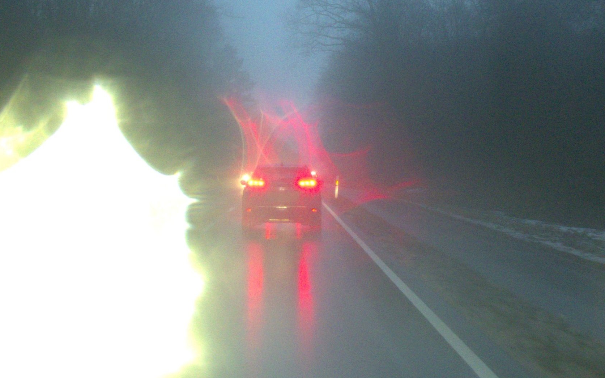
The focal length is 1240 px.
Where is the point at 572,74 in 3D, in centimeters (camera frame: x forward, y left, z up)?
(4512, -985, 414)

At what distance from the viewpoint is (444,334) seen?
1152 cm

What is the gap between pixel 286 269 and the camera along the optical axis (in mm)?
25991

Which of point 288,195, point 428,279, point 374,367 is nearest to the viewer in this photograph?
point 374,367

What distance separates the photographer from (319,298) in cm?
2601

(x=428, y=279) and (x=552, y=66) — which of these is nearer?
(x=428, y=279)

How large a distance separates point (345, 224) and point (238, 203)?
228 cm

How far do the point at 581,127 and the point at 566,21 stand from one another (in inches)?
161

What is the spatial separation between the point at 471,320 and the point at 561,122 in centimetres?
3215

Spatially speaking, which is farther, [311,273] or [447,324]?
[311,273]

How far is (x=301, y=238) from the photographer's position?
85.8 feet

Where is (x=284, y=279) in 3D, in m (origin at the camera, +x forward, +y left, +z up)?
(25.95, 0.38, -1.88)

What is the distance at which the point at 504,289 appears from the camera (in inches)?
629

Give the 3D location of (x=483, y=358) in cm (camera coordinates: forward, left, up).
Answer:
(994, -145, -135)

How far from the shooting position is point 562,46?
44460mm

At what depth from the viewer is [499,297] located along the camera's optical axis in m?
15.0

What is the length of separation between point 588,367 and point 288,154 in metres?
16.6

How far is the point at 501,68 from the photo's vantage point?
200 feet

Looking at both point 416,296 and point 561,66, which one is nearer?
point 416,296

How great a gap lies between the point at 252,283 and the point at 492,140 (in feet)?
117

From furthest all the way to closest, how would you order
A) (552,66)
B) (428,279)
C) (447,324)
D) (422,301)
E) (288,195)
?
(552,66), (288,195), (428,279), (422,301), (447,324)

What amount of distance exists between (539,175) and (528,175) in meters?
0.50

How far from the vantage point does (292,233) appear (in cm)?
2598
